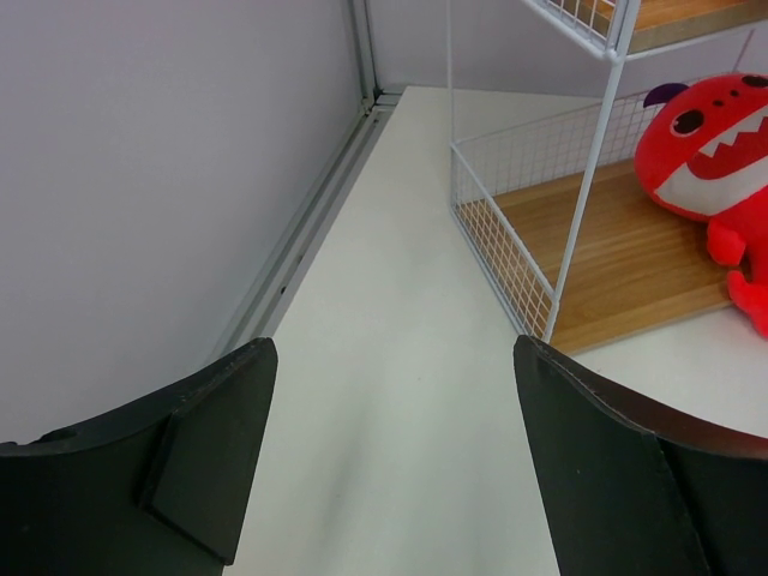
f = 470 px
<question>What depth does the camera see the red shark at?
(1) 69.7 cm (2) 36.8 cm</question>
<answer>(2)</answer>
<question>Say whether the bottom board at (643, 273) is less than 70 cm from the pincer tips.
(1) No (2) Yes</question>
<answer>(2)</answer>
<question>Do we move right or left to line up with the red shark?
(1) right (2) left</question>
<answer>(1)</answer>
